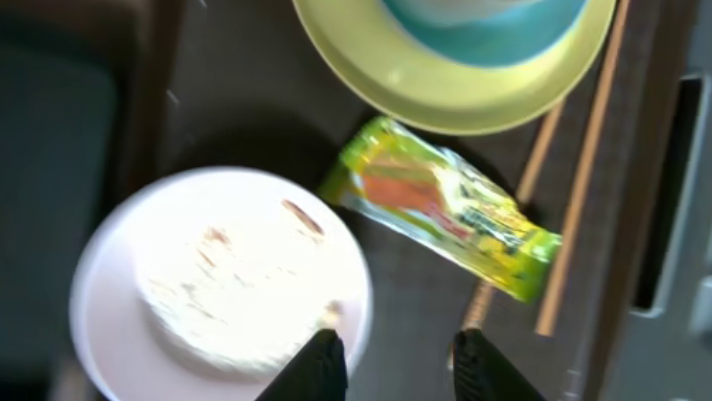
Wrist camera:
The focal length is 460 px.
Range to the spot at pixel (456, 234), in cm? Answer: It's about 25.3 centimeters away.
How far is the spot at pixel (346, 186) from me, looking through this camera, in cm? Answer: Close to 24.3 centimeters.
In the actual world, the spot at pixel (479, 248) is how far from the spot at pixel (456, 234), in cm? Answer: The distance is about 1.6 centimeters.
What's the depth of the spot at pixel (62, 243) in this frame, in cm? Answer: That's 23.1 centimeters.
What's the z-distance of the spot at pixel (46, 214) from the camera, in cm? Answer: The depth is 22.8 centimeters.
